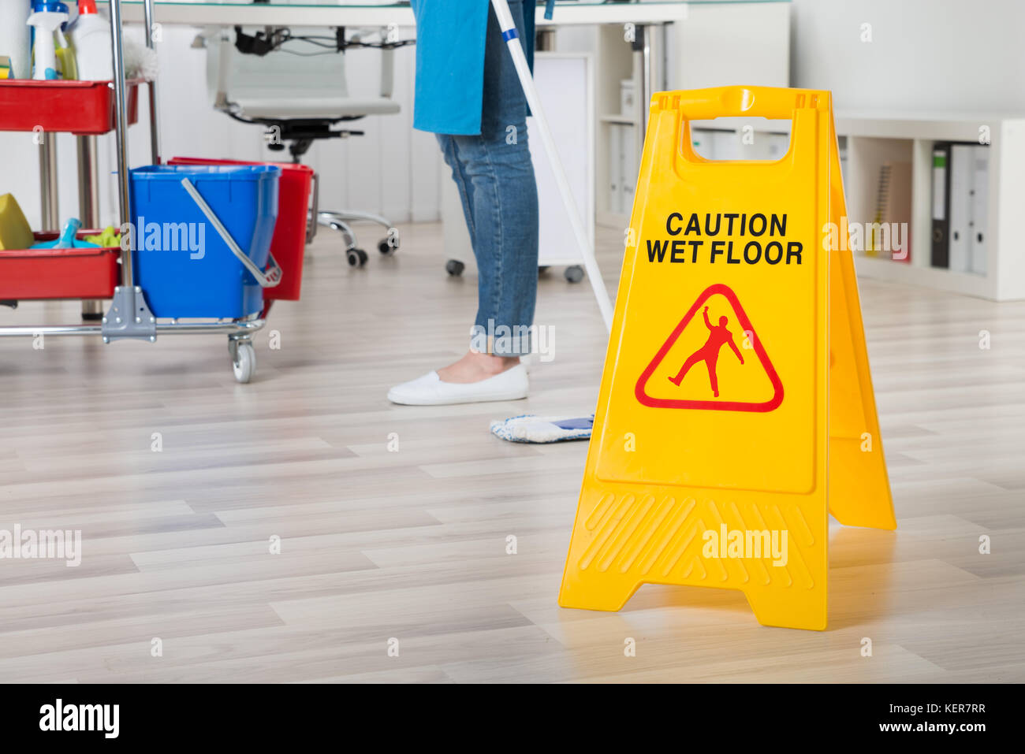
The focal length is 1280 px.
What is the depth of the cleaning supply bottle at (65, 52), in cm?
223.2
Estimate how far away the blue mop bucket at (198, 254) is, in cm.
220.3
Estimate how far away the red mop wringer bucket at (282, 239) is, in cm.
243.6
